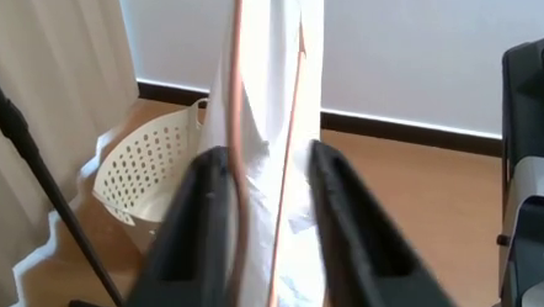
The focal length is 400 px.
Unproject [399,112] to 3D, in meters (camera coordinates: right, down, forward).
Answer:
(0.478, -0.153, 1.569)

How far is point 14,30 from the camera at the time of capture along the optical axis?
969 millimetres

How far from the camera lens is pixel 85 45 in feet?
4.283

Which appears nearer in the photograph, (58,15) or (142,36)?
(58,15)

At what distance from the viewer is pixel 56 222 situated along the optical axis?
131.7 cm

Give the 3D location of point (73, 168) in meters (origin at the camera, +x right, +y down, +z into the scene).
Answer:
(-0.701, 0.051, 1.354)

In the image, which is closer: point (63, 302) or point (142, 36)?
point (63, 302)

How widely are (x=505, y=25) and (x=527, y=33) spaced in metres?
0.071

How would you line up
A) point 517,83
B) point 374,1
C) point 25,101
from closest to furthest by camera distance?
point 517,83
point 25,101
point 374,1

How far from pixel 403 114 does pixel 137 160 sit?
99.1 cm

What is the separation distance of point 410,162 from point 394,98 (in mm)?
257

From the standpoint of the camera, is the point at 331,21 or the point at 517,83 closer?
the point at 517,83

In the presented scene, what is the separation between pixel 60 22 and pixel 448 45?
120.7 centimetres

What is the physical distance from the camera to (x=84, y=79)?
4.397ft

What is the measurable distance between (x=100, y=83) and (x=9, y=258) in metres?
0.679

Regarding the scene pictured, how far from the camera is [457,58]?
4.515 ft

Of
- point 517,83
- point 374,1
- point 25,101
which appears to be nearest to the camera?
point 517,83

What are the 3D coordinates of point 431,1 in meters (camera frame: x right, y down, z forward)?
(0.477, -0.455, 1.271)

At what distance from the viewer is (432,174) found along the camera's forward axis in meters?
1.549

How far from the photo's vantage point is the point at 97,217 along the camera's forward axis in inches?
53.53

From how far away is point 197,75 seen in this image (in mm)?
1674

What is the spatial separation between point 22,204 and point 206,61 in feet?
2.827

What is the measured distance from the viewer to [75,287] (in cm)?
118.2
